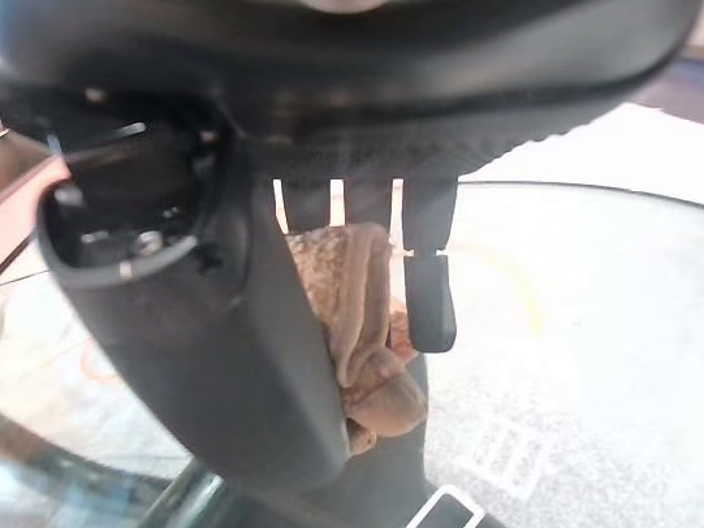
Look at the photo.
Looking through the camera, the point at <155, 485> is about 19.8 centimeters away.
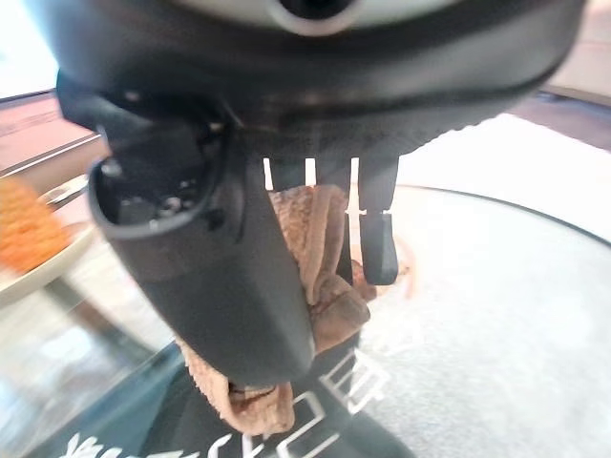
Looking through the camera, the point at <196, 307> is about 7.6 centimeters away.
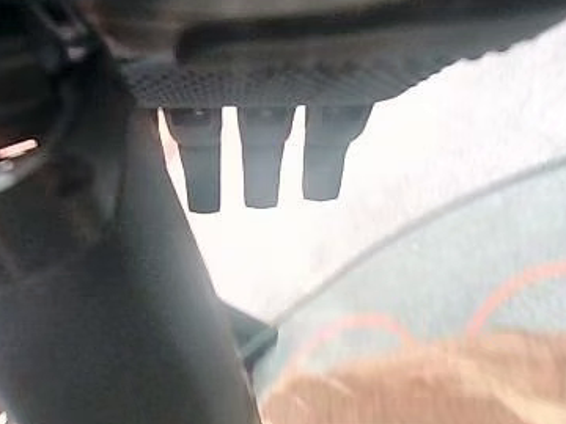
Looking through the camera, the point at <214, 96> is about 7.4 centimeters away.
